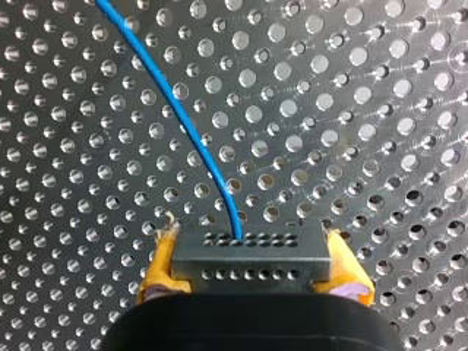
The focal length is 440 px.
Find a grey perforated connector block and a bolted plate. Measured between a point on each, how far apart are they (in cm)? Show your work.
Grey perforated connector block: pixel (272, 262), depth: about 11.1 cm
Bolted plate: pixel (367, 104), depth: about 23.6 cm
Gap in the image plane: about 8.7 cm
Depth gap = 23.6 - 11.1 = 12.5 cm
Total distance = sqrt(gap in the image plane^2 + depth gap^2) = sqrt(8.7^2 + 12.5^2) = 15.2 cm
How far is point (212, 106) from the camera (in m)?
0.253
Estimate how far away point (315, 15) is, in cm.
23.0
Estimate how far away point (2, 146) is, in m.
0.287
